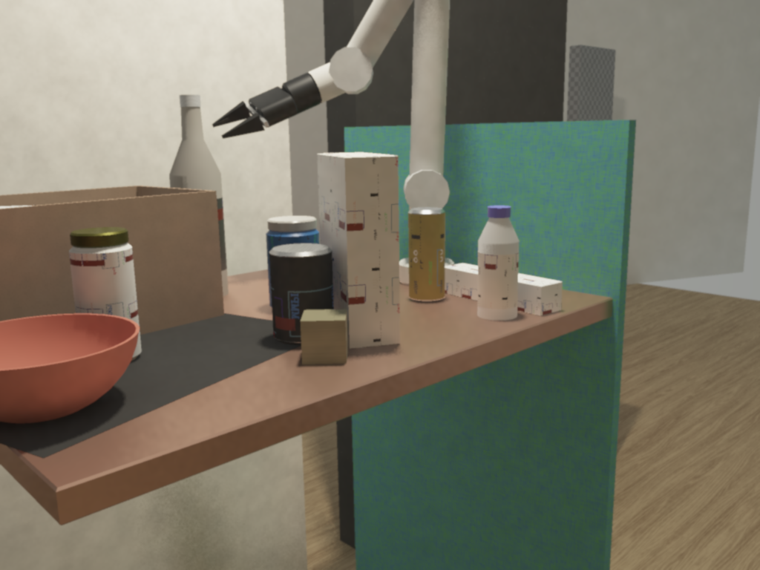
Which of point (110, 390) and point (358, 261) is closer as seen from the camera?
point (110, 390)

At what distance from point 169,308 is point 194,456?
14.62 inches

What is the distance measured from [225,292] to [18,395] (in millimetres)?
531

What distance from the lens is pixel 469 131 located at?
117.3 cm

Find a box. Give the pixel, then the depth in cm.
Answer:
(363,242), 78.7 cm

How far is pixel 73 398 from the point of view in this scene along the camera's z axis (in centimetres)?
59.4

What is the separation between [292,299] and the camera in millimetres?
810

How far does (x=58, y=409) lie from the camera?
1.952 ft

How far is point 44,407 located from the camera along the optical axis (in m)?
0.584

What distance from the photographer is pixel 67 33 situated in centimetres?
120.7

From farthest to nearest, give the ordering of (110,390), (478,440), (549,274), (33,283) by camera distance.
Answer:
(478,440)
(549,274)
(33,283)
(110,390)

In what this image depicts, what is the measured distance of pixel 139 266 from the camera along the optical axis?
0.867m

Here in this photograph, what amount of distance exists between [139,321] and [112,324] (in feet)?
0.555

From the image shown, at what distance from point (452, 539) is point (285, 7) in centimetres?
337.5

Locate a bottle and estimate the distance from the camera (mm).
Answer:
(498,266), 905 mm

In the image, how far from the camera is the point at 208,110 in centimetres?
141.2

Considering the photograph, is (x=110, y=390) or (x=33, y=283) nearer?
(x=110, y=390)

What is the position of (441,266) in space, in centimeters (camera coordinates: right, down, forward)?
(8.9, -2.7, 101.5)

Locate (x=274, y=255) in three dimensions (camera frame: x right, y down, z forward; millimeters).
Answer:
(-121, -34, 810)
